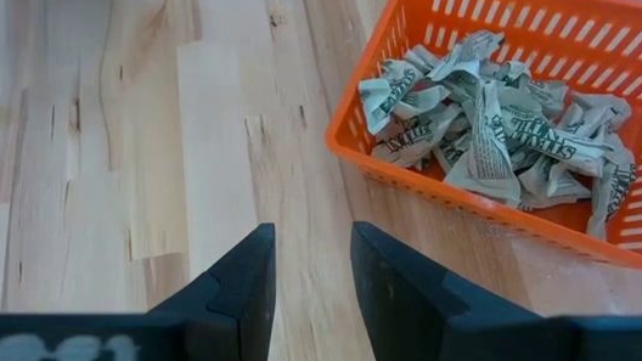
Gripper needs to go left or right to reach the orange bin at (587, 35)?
right

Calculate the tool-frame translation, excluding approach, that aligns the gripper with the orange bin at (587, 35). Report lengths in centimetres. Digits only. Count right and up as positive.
(13.7, 5.3)

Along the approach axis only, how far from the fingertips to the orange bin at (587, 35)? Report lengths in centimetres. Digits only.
10.3

